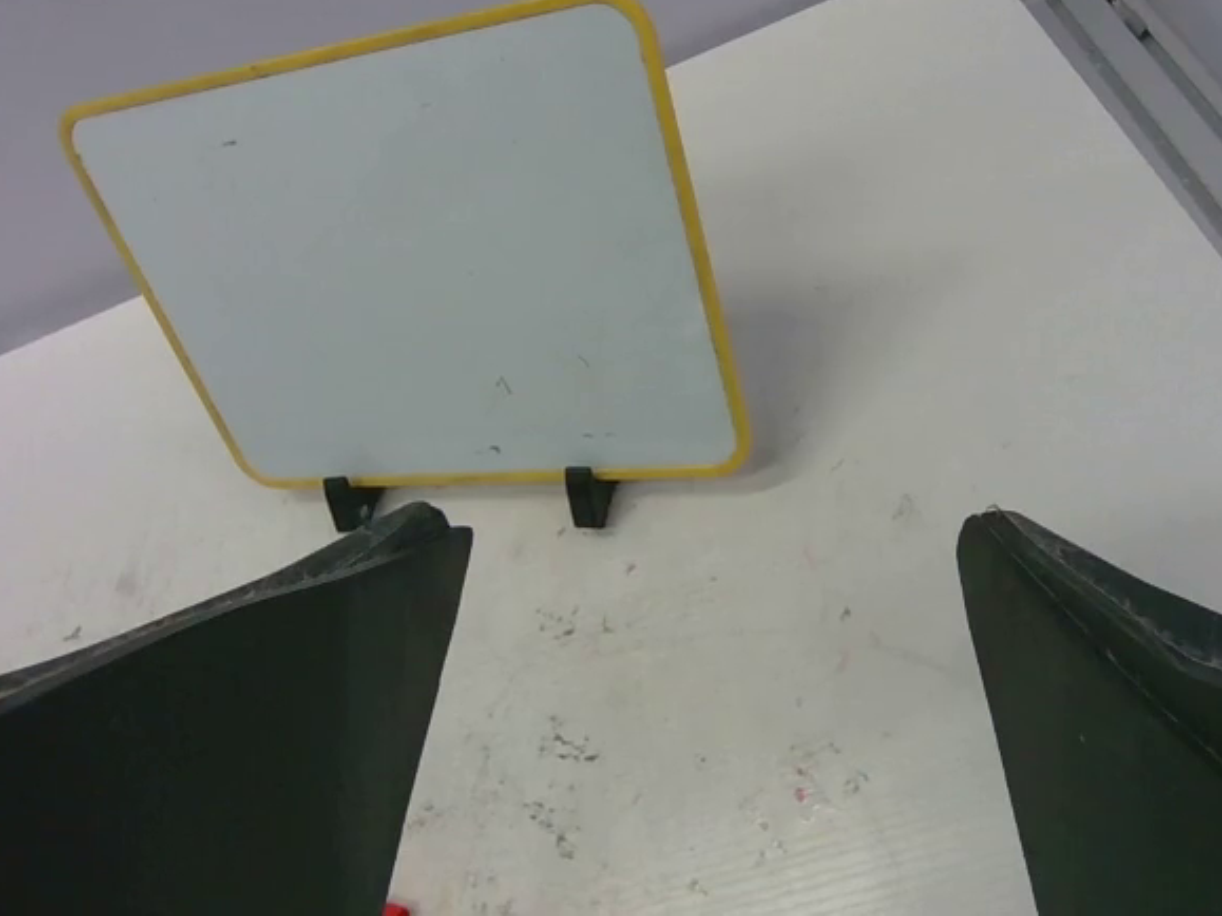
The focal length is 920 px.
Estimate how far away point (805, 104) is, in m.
0.573
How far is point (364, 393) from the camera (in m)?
0.450
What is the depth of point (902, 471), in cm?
41.7
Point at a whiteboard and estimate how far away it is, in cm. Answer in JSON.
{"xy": [393, 203], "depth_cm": 39.1}
